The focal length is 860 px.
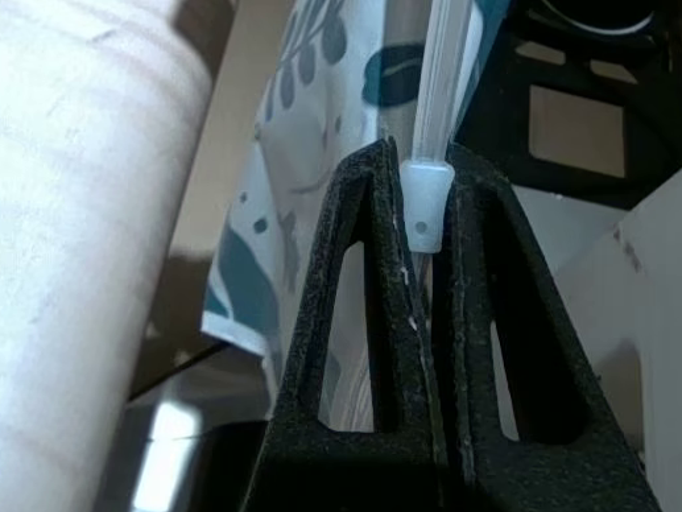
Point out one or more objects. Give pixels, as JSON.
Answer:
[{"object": "white slider", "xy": [424, 192]}]

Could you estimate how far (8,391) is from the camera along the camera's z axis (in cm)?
25.6

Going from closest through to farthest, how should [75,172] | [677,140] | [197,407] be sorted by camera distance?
[75,172], [677,140], [197,407]

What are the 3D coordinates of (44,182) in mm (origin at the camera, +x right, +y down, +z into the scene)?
(-98, -24, 284)

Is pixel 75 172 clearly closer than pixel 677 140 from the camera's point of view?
Yes

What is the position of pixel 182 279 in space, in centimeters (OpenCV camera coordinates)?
(-18.9, 2.7, 104.5)

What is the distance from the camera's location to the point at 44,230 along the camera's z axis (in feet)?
0.912

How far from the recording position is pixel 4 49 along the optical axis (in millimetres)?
299

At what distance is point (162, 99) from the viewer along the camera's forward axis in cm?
31.4

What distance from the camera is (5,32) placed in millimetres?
302

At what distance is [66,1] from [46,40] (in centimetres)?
1.9

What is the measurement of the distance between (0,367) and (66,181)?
0.066 meters

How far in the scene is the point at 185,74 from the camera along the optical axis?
326 mm

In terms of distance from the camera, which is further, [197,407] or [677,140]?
[197,407]

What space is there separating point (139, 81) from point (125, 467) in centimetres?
48.5

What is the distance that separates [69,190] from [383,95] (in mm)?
183

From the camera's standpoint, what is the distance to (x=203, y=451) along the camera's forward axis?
0.740 metres

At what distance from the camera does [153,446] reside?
726 millimetres
